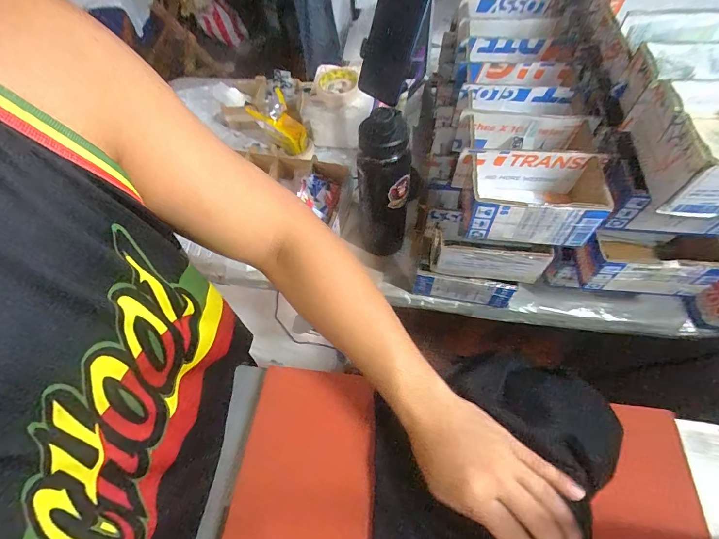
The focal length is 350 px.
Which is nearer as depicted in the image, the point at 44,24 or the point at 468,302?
the point at 44,24

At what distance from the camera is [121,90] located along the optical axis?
198mm

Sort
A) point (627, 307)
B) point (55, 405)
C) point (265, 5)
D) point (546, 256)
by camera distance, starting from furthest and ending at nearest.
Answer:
point (265, 5)
point (627, 307)
point (546, 256)
point (55, 405)

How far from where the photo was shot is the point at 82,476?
0.20m

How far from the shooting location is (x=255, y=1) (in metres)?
2.31

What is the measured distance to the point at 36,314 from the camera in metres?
0.16

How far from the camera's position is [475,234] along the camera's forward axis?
459 millimetres

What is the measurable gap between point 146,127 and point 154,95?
23 millimetres

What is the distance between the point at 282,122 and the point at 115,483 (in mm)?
709

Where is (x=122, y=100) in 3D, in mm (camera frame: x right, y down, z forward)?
(-134, -96, 200)

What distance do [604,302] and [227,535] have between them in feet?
2.04

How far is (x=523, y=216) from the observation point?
0.42 meters

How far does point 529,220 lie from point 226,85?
31.88 inches

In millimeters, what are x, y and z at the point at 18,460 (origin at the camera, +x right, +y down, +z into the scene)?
(-157, 88, 163)

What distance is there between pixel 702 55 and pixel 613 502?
504 mm

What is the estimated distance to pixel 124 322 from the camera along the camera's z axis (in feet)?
0.66

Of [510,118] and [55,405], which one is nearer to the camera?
[55,405]

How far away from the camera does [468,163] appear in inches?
18.97

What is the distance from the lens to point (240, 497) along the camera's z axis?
0.37 m

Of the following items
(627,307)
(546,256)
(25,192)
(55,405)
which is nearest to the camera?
(25,192)

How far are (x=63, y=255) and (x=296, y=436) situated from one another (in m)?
0.31

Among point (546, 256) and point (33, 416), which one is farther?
point (546, 256)

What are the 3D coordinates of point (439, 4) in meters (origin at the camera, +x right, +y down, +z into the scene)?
(0.260, -0.861, 1.145)
